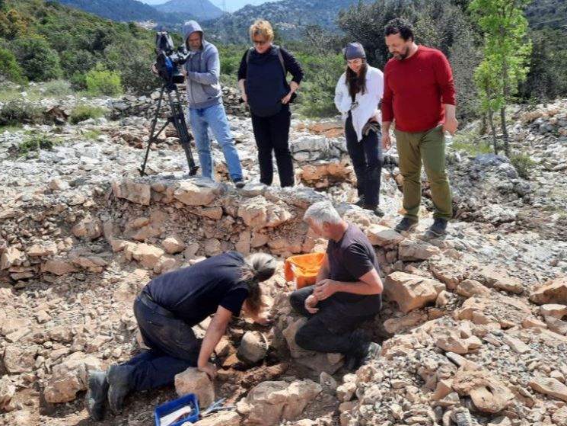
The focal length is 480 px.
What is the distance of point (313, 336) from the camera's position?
130 inches

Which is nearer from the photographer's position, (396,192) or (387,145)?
(387,145)

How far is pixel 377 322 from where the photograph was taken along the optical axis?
3.59m

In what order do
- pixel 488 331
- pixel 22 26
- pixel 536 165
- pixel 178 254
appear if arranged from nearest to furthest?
pixel 488 331
pixel 178 254
pixel 536 165
pixel 22 26

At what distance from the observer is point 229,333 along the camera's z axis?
386 cm

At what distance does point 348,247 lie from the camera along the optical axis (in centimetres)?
297

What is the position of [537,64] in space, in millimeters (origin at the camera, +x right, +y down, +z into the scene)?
(7289, -4254, 13758)

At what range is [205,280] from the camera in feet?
10.6

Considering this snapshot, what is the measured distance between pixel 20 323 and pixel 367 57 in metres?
14.7

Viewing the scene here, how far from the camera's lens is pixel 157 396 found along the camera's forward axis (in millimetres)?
3440

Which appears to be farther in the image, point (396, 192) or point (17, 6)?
point (17, 6)

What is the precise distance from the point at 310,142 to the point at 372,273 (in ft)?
12.4

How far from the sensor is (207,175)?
16.8 feet

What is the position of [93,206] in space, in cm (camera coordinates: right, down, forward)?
(-198, -7, 504)

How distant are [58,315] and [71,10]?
117 ft

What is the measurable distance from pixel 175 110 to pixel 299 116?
6.32 metres

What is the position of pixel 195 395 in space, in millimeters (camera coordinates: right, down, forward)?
(-567, 1174, 3105)

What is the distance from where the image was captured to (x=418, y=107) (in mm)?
3658

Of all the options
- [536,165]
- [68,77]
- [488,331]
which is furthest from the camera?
[68,77]

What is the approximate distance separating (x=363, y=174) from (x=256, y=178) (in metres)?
1.51

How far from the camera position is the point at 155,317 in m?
3.30

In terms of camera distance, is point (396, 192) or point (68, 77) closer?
point (396, 192)

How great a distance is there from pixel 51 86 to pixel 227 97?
20.4ft
